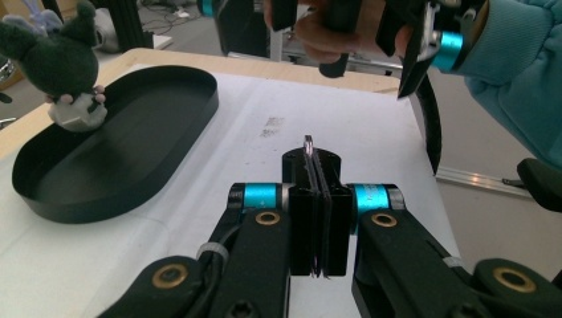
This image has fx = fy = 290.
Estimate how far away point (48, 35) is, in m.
0.28
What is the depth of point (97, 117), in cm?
32.5
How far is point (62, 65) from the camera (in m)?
0.28
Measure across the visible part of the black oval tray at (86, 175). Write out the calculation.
Real size ≈ 27.8 cm
Opposite edges: (32, 208), (215, 82)
Size in the image = √((215 - 32)² + (208 - 82)²) = 222 px
